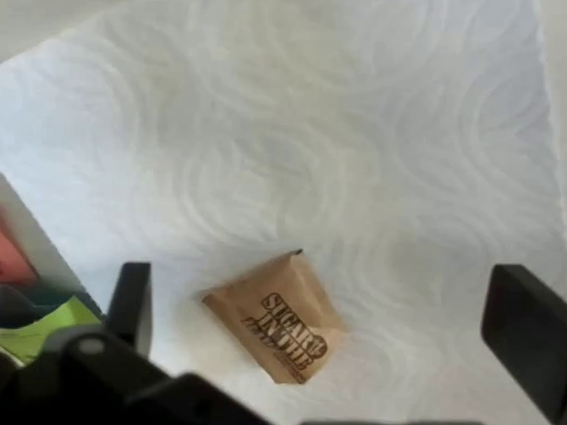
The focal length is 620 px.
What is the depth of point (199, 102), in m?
0.211
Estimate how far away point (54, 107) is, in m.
0.213
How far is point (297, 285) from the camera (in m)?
0.247
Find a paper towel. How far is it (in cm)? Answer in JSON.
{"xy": [288, 131], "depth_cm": 21.5}
